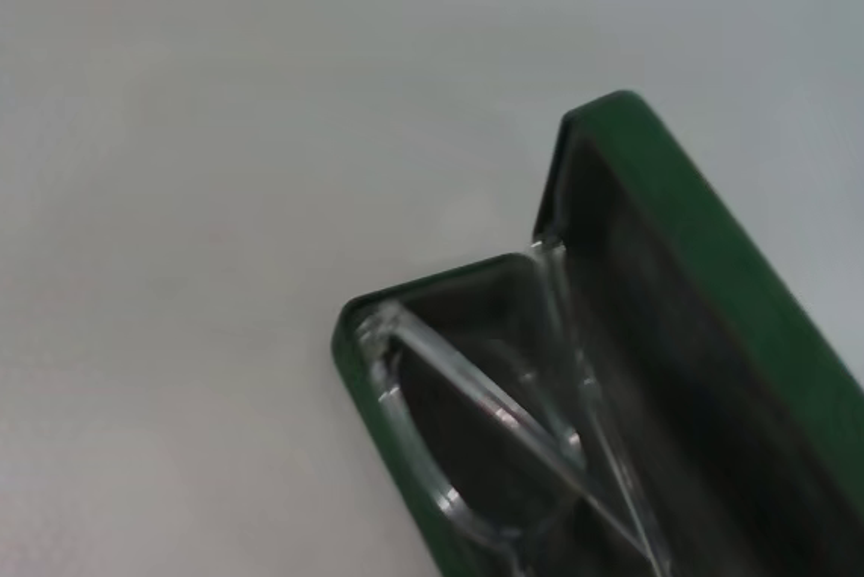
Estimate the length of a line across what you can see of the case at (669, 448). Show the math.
True size ≈ 9.8 cm
Edges: (437, 565), (840, 362)
Size in pixels = √((840 − 437)² + (565 − 362)²) = 451 px
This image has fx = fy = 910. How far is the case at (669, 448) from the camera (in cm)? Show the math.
Depth = focal length × true size / size in pixels = 910 × 9.8 / 451 = 19.8 cm
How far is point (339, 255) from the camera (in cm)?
26.1
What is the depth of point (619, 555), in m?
0.220
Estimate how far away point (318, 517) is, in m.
0.219
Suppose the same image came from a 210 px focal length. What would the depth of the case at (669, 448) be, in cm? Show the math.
Depth = focal length × true size / size in pixels = 210 × 9.8 / 451 = 4.6 cm
